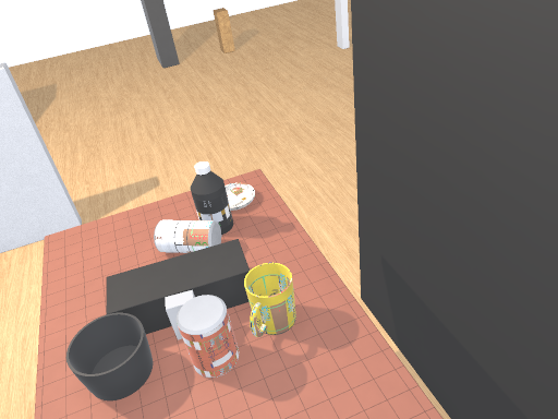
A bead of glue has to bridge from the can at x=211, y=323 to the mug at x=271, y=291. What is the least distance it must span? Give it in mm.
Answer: 27 mm
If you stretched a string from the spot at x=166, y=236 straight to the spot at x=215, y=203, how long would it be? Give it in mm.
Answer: 116 mm
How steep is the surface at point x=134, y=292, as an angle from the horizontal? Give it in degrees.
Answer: 0°
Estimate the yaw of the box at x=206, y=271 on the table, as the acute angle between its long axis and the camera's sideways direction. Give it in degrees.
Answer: 17°
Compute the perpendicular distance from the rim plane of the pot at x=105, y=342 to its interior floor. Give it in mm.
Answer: 70 mm
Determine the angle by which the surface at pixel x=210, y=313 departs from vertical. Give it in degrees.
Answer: 90°
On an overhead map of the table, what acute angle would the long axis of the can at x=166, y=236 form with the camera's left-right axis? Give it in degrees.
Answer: 11°
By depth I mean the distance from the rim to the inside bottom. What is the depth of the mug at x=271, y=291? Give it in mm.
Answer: 91 mm
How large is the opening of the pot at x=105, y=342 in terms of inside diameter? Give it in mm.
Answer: 108 mm
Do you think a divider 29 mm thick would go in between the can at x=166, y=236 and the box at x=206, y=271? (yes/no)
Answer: Yes
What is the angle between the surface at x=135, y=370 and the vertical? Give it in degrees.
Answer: 5°
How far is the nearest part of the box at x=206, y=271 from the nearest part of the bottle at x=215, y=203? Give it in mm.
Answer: 116 mm
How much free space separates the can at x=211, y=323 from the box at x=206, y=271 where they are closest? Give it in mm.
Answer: 57 mm
